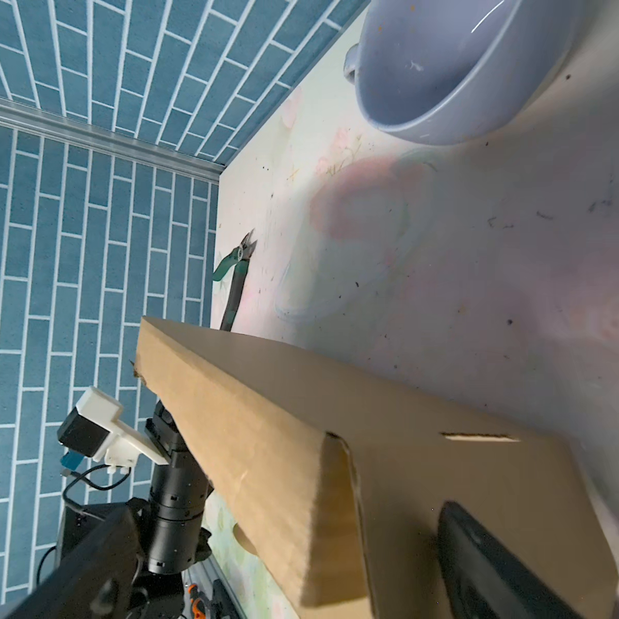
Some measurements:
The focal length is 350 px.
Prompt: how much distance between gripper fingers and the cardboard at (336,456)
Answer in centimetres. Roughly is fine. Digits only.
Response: 2

